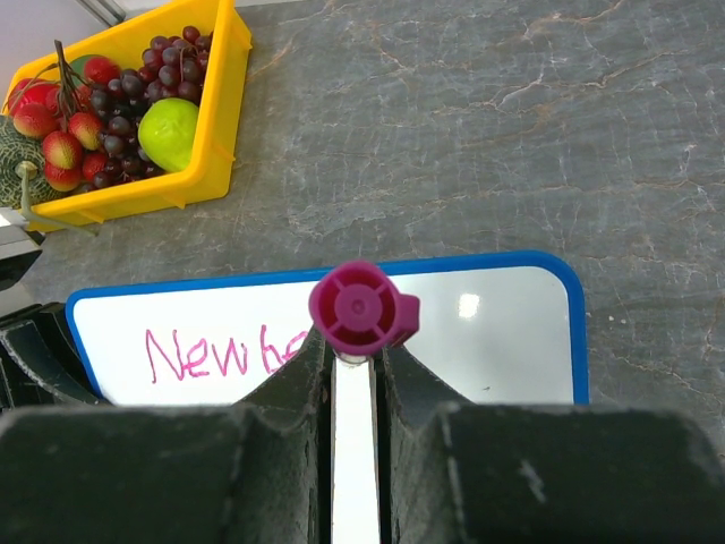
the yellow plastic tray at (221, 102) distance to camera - 444 millimeters
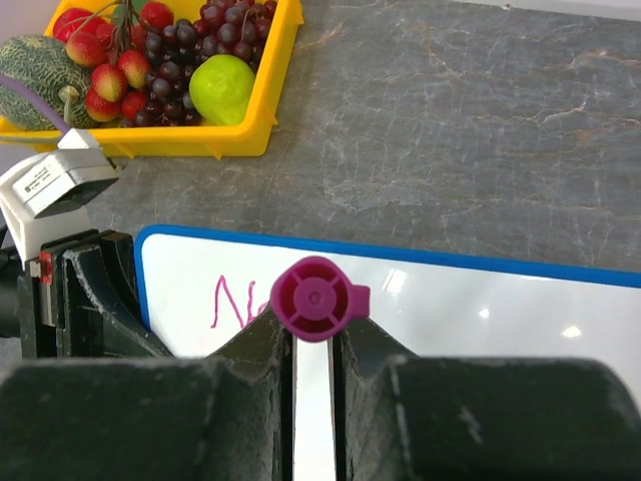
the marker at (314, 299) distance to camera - 79 millimeters
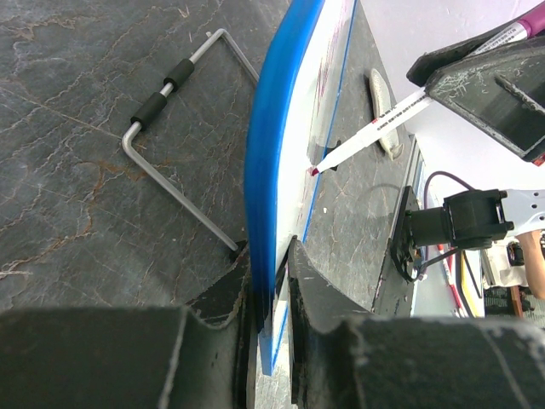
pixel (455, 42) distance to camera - 648 millimeters
